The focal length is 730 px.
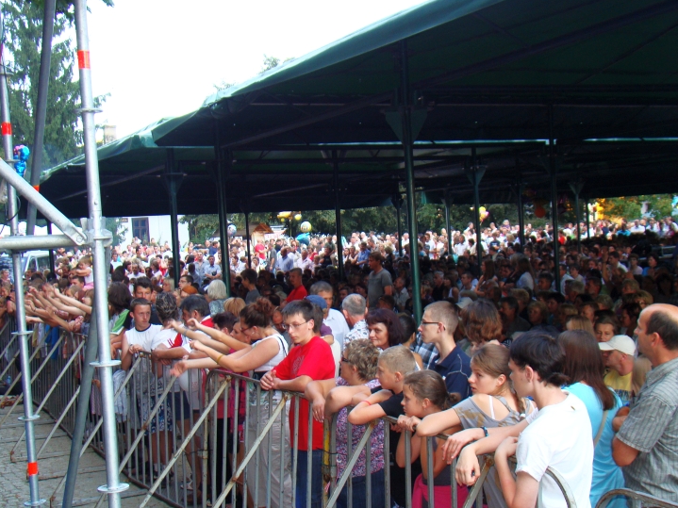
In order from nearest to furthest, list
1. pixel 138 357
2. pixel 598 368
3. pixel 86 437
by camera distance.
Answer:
1. pixel 598 368
2. pixel 138 357
3. pixel 86 437

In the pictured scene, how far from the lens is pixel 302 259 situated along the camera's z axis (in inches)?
1106

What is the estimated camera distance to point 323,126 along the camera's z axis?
38.2 ft

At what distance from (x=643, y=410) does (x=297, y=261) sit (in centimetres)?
2259

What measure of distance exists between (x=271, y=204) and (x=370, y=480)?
19.7m

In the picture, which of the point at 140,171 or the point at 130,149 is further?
the point at 140,171

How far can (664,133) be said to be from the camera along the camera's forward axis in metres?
14.5

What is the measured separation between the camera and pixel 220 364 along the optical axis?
5.15 meters

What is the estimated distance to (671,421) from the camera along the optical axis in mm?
3412

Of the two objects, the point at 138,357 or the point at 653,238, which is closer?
the point at 138,357

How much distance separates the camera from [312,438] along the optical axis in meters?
4.38

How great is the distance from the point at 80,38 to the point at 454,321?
2.75 m

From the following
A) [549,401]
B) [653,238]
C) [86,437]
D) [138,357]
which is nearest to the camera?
[549,401]

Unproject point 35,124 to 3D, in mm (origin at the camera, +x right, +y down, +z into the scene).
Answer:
(-1810, -770, 4347)

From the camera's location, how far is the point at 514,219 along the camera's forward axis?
53.5 m

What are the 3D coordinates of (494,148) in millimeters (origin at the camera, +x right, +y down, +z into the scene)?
(3258, -2211, 15324)

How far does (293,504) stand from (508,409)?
1459 millimetres

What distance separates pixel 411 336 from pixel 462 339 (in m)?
0.42

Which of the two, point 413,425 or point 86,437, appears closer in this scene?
point 413,425

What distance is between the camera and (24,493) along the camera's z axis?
687 centimetres

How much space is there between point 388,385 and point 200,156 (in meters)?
10.2

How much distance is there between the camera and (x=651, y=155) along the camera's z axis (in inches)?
749

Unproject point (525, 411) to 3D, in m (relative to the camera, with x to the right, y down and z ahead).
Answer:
(0.93, 0.79, 3.65)
